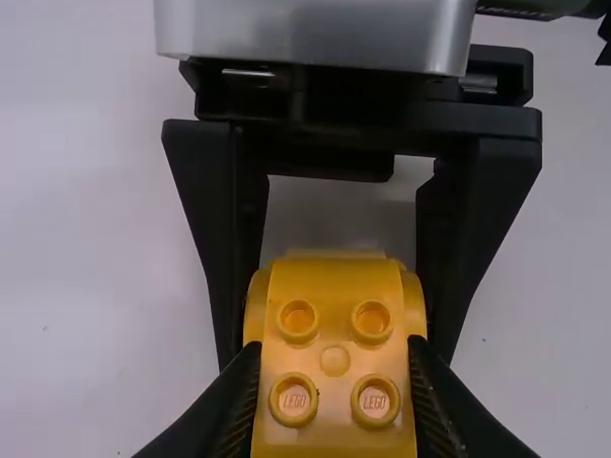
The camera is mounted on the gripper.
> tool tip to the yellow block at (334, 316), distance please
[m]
0.015m
